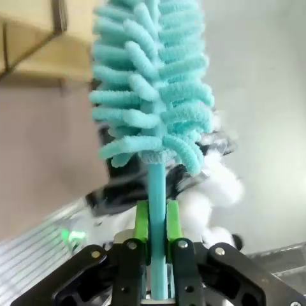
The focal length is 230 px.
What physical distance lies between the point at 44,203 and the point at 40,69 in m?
0.434

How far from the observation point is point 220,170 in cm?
61.9

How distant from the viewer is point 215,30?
3.162 metres

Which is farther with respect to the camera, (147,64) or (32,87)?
(32,87)

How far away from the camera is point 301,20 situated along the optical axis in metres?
2.115

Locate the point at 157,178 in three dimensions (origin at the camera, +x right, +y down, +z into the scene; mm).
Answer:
(2, 14, 121)

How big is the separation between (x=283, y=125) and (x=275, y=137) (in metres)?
0.220

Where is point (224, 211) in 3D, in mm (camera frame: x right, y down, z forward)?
(1191, 966, 3634)

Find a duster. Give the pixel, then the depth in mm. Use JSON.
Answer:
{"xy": [150, 89], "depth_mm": 101}

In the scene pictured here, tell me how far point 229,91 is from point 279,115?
84.1 cm

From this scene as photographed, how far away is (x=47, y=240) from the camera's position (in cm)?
83.0

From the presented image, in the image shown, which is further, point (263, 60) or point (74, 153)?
point (263, 60)

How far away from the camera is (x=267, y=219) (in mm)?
3395

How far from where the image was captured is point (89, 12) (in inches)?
20.33

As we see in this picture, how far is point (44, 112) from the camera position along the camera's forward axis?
78.3cm

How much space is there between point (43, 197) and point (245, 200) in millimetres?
3387

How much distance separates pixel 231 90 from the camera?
128.87 inches

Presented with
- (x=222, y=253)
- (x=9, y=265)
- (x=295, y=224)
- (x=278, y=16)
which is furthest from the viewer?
(x=295, y=224)
